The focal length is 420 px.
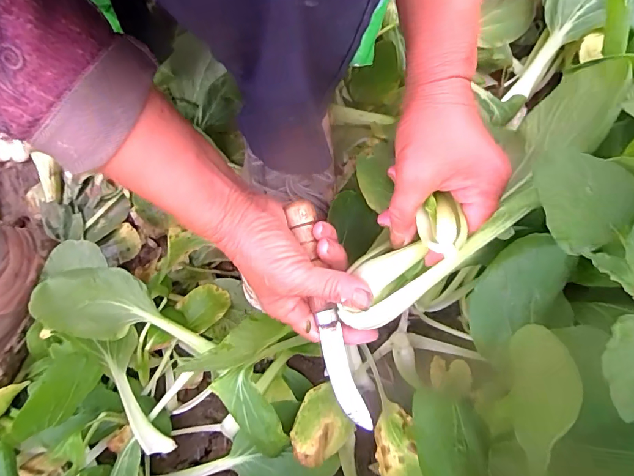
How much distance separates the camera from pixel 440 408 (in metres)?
0.274

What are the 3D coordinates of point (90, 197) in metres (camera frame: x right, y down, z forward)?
(-0.262, -0.047, 0.492)

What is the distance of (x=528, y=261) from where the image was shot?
260mm

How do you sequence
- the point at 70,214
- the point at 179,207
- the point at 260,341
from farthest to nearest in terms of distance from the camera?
1. the point at 70,214
2. the point at 260,341
3. the point at 179,207

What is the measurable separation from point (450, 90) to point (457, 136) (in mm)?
30

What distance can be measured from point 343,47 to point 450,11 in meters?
0.078

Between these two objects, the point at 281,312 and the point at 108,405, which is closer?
the point at 281,312

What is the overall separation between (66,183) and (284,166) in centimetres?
35.4

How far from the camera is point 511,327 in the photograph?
0.276 metres

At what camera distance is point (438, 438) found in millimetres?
257

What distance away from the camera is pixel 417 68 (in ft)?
0.880

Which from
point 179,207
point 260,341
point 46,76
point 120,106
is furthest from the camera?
point 260,341

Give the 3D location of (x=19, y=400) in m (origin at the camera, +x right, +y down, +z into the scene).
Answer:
(-0.260, 0.142, 0.373)

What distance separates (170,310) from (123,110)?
0.207 m

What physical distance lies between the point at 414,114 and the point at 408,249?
9.2 cm

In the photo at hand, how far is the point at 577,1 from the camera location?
426 mm

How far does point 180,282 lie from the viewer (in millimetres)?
426

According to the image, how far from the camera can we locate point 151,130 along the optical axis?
266 millimetres

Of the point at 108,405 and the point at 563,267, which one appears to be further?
the point at 108,405

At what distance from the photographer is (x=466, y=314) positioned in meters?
0.391

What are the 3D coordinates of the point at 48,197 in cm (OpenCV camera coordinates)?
(-31.3, -4.7, 49.6)

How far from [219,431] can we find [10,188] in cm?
39.0

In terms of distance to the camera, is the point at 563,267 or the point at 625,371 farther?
the point at 563,267
